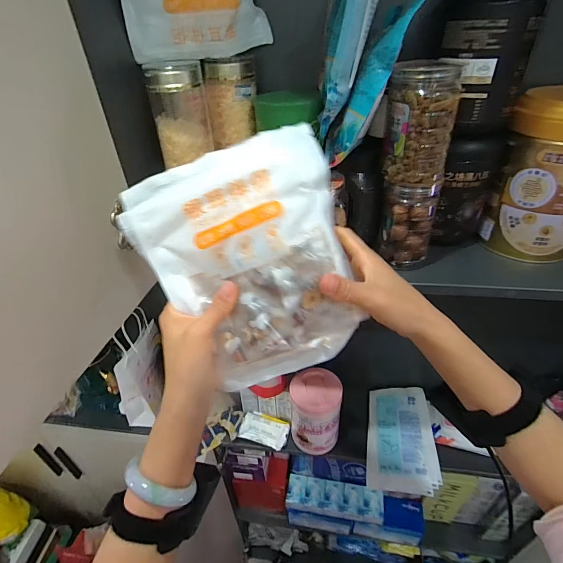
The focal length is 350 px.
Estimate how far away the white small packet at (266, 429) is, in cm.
76.6
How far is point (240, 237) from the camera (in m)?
0.304
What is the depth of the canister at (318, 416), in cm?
72.0
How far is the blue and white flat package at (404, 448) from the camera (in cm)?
74.3
